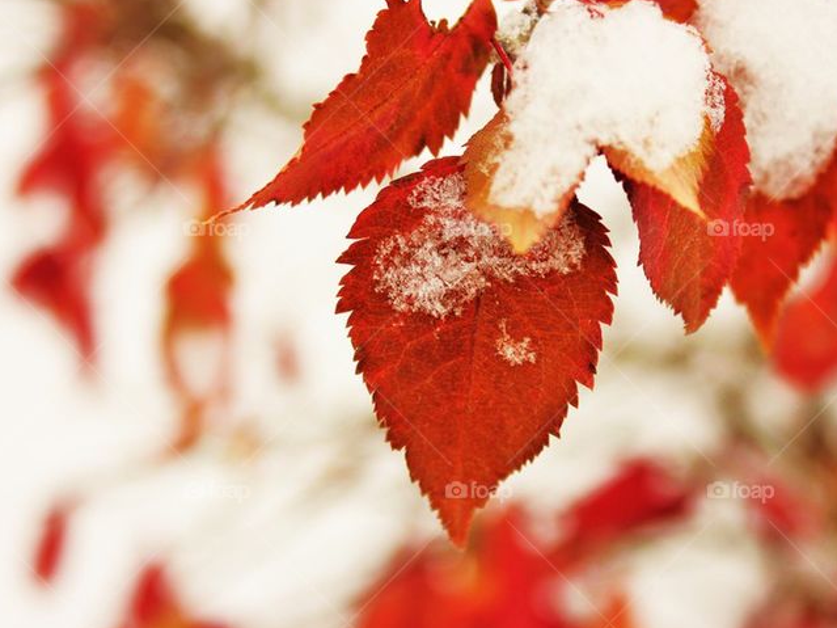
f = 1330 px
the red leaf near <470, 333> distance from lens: 17.5 cm
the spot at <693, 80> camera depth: 16.6 cm
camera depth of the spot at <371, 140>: 17.7 cm
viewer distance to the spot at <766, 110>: 19.3 cm
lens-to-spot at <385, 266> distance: 17.5 cm
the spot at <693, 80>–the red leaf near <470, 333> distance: 4.3 cm
